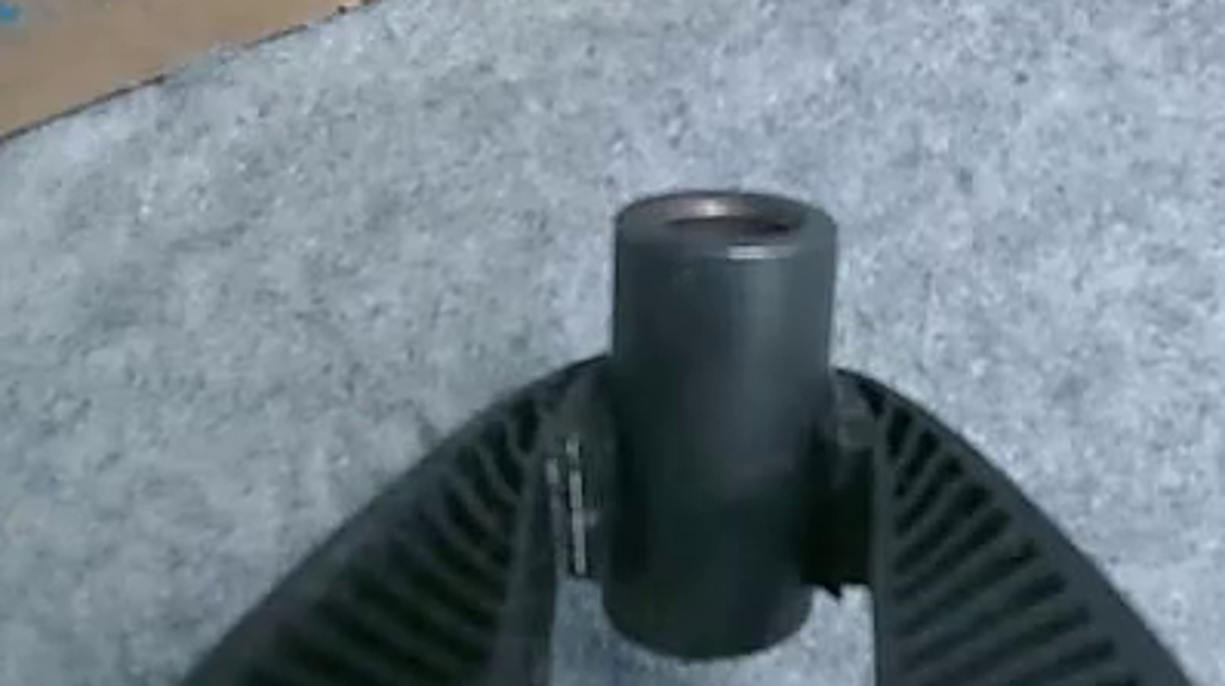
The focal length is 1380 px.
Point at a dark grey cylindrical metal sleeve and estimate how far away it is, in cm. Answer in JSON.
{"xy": [718, 296], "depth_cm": 10.6}
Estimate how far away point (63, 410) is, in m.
0.187
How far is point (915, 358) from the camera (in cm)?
16.9
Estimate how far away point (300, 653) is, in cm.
8.0
